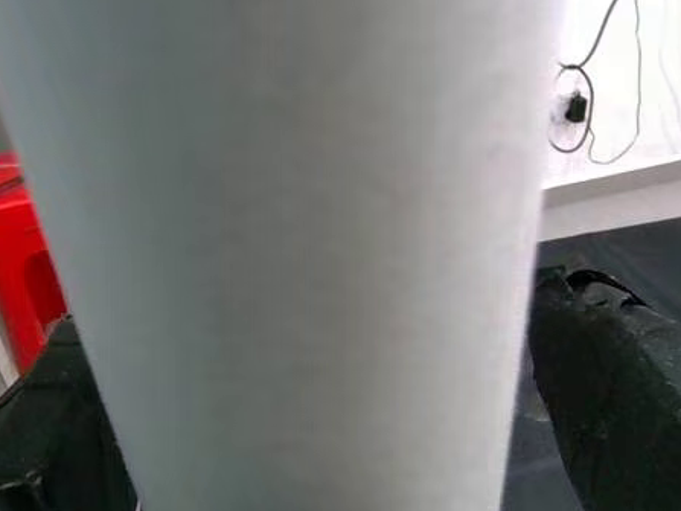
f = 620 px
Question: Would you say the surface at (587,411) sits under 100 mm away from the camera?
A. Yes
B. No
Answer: A. Yes

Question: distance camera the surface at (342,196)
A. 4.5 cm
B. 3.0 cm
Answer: A. 4.5 cm

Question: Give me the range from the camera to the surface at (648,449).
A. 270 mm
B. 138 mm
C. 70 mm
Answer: C. 70 mm

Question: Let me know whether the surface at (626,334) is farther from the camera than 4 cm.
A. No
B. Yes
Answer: B. Yes

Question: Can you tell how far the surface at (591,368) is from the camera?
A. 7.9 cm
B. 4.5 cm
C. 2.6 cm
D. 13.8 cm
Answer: A. 7.9 cm

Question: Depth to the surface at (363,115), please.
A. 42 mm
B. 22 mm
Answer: A. 42 mm

